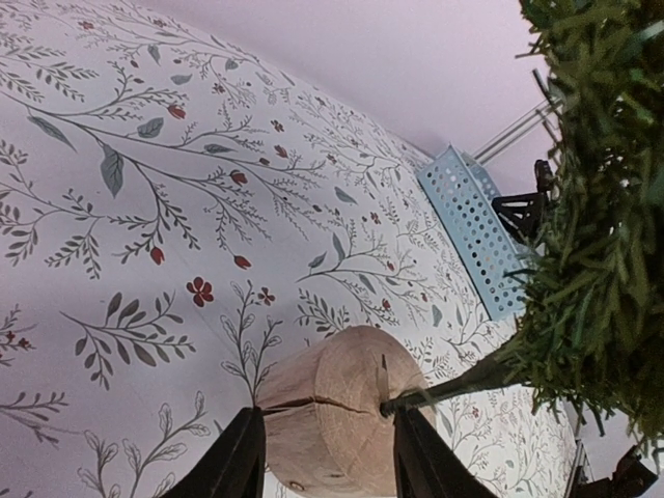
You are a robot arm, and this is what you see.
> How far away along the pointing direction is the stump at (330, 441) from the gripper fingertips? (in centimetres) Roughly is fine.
2
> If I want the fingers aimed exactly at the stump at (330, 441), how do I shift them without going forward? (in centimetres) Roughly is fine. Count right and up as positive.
0, -5
